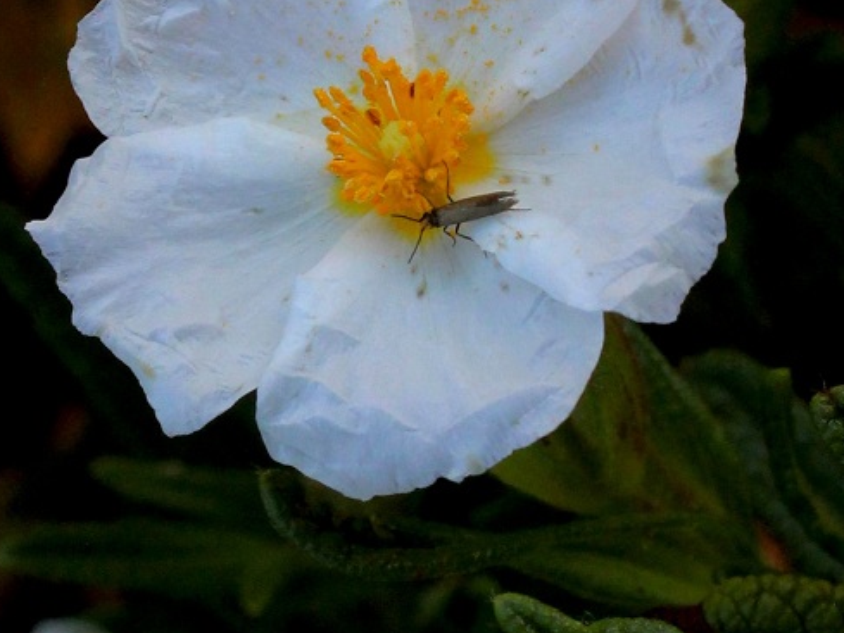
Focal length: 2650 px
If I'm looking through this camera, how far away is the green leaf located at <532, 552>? approximately 13.0 cm
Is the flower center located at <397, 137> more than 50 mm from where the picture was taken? yep
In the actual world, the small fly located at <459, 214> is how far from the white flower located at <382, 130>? approximately 0.6 cm
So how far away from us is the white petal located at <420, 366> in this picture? approximately 11.5 cm
